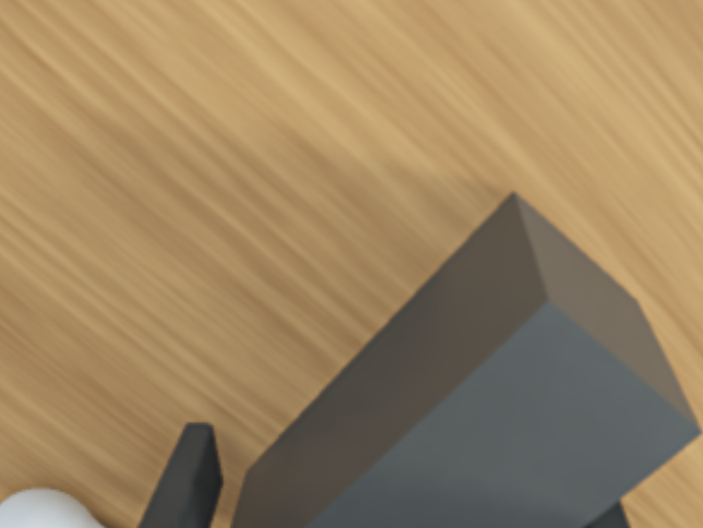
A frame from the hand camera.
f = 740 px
Q: what is distance of the block at 452,452 to the camera
A: 10.3 cm
Q: How far away does the point at 353,303 sit from the point where this was shot?
A: 14.1 cm
Q: Under 8 cm from the camera, the point at 238,399? Return a boolean.
A: false
Q: Distance of the point at 382,277 from the lens?
A: 13.9 cm
Q: How far is the block at 452,452 from the point at 488,111?
A: 5.8 cm
